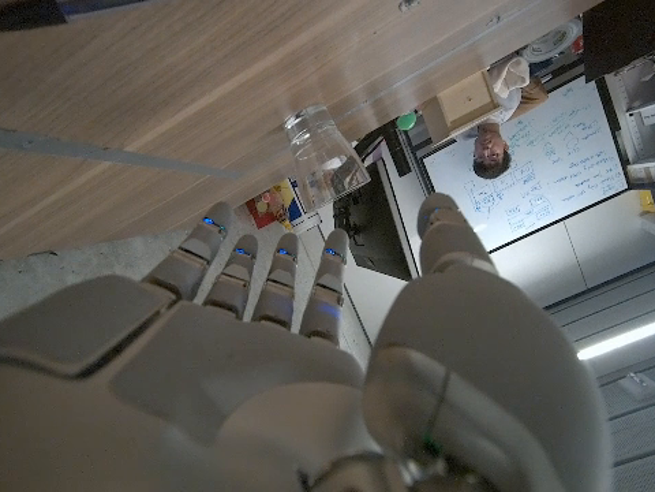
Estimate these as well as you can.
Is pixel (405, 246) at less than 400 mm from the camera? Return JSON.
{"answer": false}
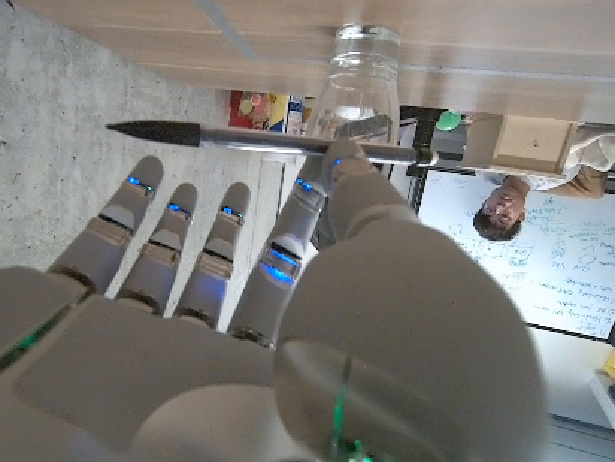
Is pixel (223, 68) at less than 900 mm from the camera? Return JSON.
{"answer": true}
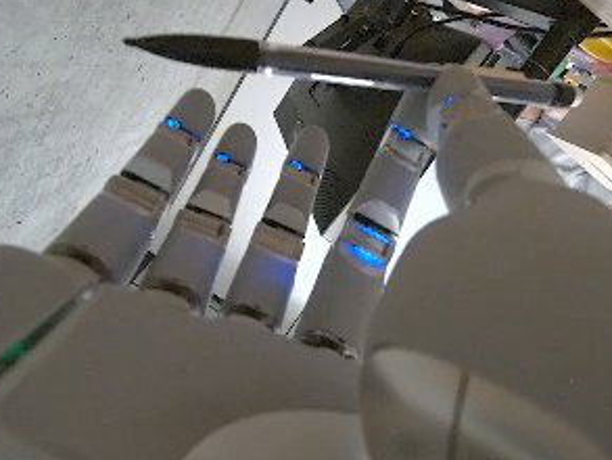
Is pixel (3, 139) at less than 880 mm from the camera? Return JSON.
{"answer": true}
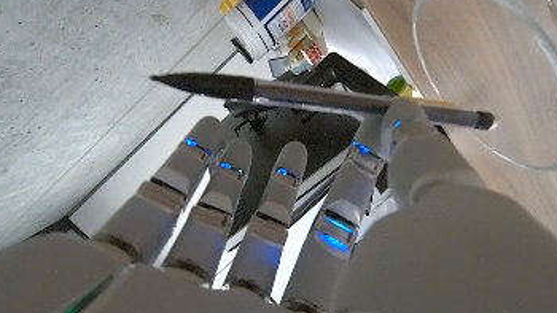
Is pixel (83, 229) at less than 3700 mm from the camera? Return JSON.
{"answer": true}
